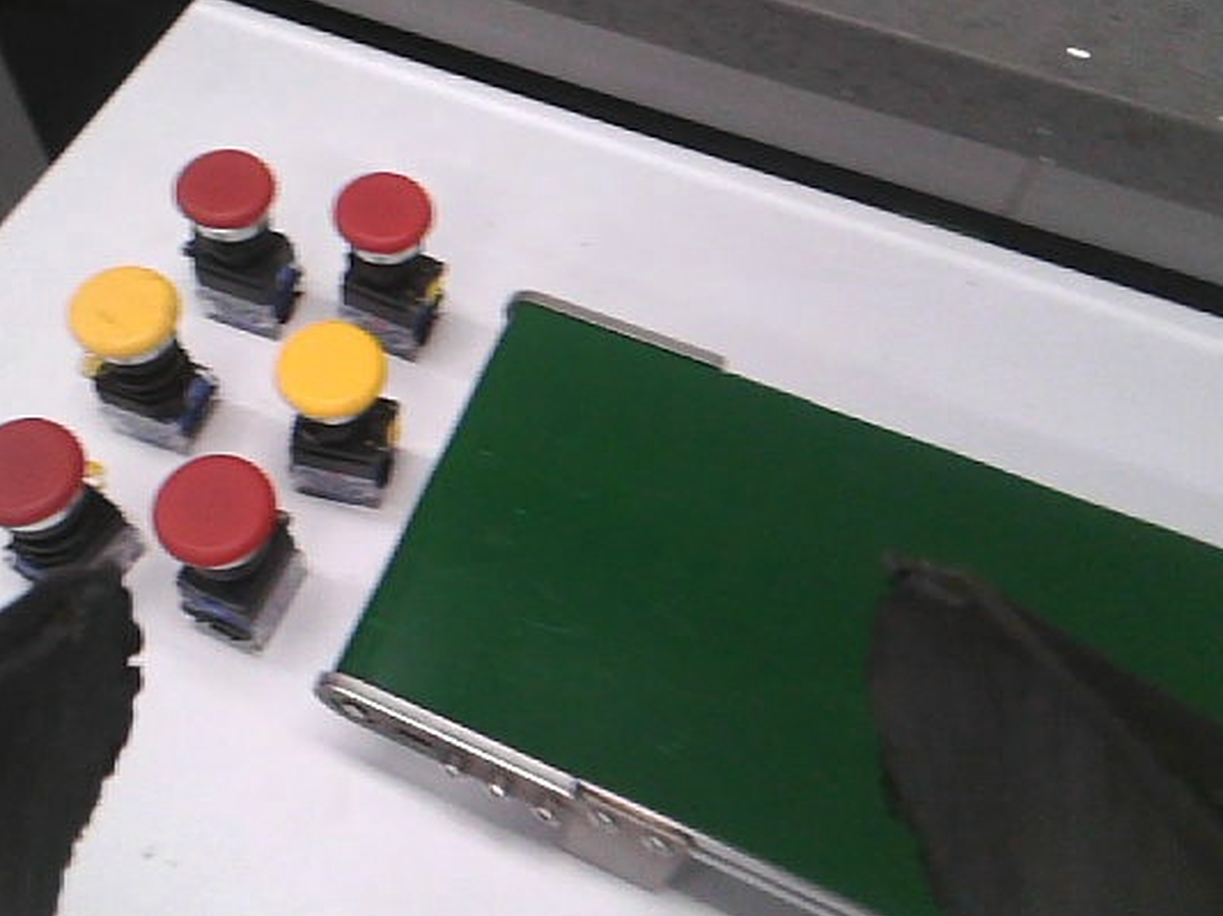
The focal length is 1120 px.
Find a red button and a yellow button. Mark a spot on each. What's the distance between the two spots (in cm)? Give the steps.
Red button: at (219, 501), depth ≈ 35.1 cm
Yellow button: at (331, 363), depth ≈ 37.9 cm
Gap across the image ≈ 5.3 cm
Depth gap = 37.9 - 35.1 = 2.8 cm
Straight-line distance = √(gap across the image² + depth gap²) = √(5.3² + 2.8²) = 6.0 cm
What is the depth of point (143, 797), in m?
0.372
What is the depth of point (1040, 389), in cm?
47.4
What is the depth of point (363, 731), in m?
0.388
